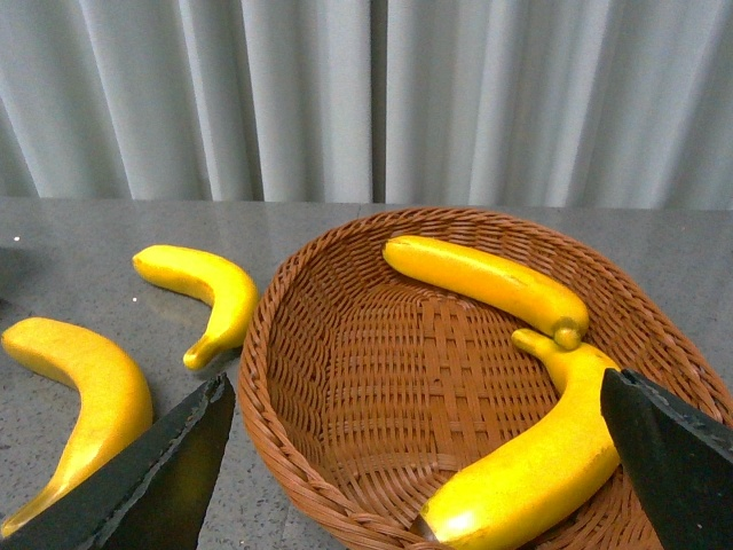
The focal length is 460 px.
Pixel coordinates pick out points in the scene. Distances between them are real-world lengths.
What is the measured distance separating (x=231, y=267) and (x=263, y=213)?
0.758ft

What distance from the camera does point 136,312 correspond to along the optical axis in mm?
411

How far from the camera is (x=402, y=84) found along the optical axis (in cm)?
57.9

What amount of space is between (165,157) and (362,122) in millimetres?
297

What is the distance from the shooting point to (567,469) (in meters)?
0.216

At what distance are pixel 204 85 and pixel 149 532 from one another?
62.9 cm

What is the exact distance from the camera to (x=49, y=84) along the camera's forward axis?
2.012ft

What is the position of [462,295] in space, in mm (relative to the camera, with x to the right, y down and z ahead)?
(82, 13, 395)

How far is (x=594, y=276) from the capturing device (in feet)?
1.125

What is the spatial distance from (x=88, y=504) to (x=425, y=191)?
0.651 m

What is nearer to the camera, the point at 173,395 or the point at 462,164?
the point at 173,395

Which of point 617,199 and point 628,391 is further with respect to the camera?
point 617,199

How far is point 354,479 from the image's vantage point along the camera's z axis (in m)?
0.250

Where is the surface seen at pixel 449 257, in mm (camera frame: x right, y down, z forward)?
(70, -20, 387)

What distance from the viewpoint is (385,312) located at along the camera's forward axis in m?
0.389

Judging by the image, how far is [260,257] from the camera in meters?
0.505
